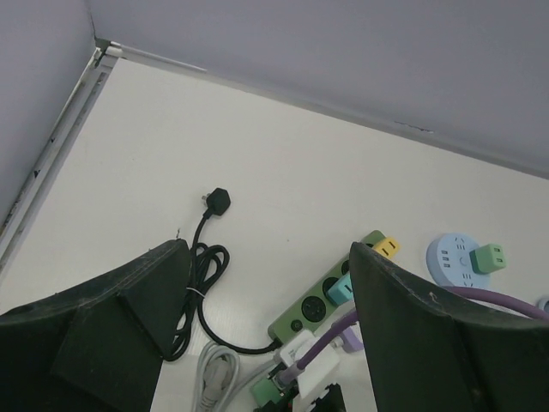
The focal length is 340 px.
Question: Is the green power strip seen at column 313, row 308 rightward of where the gripper currently is? Reply YES or NO.
Answer: YES.

Question: What is the forward (approach-axis) distance from the jaw tips to the green power strip seen at column 313, row 308? Roughly is fine.
Answer: 110 millimetres.

